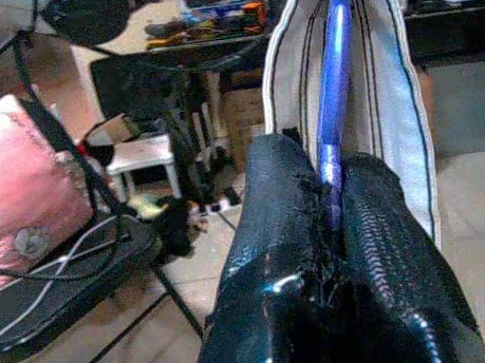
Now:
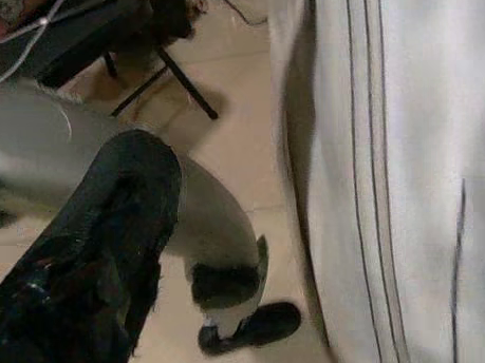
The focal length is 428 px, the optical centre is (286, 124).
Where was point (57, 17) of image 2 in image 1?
[76, 254]
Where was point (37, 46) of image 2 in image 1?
[54, 284]
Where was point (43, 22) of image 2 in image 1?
[63, 260]
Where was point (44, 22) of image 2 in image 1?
[64, 260]
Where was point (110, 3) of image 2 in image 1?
[126, 241]
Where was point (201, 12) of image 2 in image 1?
[201, 230]
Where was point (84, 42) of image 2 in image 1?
[98, 281]
